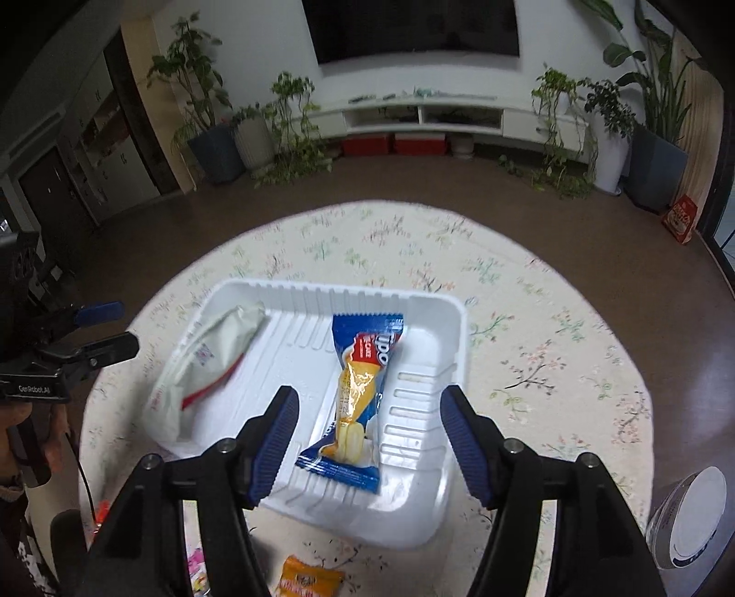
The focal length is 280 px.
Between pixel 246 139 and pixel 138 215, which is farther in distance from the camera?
pixel 138 215

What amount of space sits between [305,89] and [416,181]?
1085 millimetres

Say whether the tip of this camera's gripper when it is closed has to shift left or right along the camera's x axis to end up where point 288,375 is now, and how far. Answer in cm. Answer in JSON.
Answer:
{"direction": "left", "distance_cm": 7.5}

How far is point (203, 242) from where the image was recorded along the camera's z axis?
1504 millimetres

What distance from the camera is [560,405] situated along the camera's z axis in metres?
0.184

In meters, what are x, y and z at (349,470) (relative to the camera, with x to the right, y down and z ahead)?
(-0.013, 0.102, 0.170)

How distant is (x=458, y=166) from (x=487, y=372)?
169.6 centimetres

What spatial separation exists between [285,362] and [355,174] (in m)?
1.674

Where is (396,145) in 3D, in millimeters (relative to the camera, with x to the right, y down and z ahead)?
(193, -1201, 1689)

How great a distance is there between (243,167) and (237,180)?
0.137 meters

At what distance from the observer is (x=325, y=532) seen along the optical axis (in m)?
0.159

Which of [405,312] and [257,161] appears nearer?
[405,312]

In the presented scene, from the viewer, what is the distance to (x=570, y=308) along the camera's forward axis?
237 millimetres

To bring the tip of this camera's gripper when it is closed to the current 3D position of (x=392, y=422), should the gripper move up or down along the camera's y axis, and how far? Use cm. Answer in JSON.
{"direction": "down", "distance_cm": 4.5}

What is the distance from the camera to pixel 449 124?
1401 mm

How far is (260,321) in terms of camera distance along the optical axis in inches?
11.24

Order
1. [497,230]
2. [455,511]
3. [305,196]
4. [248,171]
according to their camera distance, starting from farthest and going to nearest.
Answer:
[248,171] → [305,196] → [497,230] → [455,511]

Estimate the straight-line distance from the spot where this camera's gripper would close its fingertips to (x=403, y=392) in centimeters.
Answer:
10.1

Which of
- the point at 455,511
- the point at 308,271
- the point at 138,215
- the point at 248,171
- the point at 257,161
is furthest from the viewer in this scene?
the point at 138,215

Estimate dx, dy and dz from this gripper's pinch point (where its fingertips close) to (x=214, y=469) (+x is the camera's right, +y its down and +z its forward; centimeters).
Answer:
(-4.2, 0.4, -7.0)

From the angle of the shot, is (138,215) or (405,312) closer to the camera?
(405,312)

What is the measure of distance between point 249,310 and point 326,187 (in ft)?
5.044

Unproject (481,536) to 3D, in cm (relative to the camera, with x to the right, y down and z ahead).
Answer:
(7.8, 15.0, 13.9)

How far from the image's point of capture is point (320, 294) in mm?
271

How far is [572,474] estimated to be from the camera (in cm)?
5.3

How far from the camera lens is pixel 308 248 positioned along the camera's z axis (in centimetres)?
36.7

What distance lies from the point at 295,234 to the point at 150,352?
0.273 m
